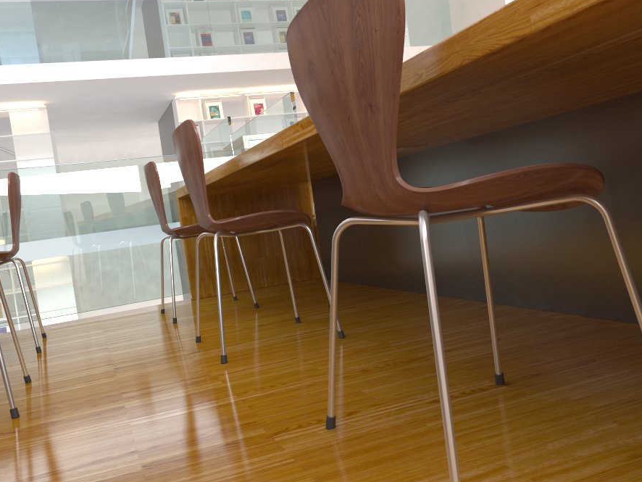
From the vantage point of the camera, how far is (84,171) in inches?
131

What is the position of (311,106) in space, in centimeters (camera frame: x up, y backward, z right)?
(22, -105, -2)

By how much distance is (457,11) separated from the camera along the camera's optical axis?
30.9 feet

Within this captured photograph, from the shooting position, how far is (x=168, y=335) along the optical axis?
2.39 m

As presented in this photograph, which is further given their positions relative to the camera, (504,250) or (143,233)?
(143,233)

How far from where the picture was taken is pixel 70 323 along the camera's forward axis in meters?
3.17

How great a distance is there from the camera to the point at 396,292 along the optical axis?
2.73m

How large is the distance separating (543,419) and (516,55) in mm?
576

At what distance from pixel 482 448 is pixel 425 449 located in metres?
0.08

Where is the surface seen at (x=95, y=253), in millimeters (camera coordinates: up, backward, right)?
(-64, -3333, -1177)

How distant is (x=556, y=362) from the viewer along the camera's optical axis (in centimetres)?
136

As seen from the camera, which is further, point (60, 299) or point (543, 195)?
point (60, 299)

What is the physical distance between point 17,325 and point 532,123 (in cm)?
1041

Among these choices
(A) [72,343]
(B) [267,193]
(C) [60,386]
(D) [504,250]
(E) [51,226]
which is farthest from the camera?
(B) [267,193]

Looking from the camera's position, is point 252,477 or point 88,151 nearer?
point 252,477

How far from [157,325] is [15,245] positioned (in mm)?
642

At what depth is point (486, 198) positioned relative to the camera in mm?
842

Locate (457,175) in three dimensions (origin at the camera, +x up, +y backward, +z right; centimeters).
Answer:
(23, -224, 47)

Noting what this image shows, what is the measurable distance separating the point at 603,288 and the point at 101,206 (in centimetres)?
253

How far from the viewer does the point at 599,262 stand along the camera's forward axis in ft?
5.55

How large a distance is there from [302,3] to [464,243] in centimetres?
731

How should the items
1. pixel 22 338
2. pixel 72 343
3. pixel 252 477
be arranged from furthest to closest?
1. pixel 22 338
2. pixel 72 343
3. pixel 252 477

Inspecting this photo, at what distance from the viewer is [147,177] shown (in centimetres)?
284
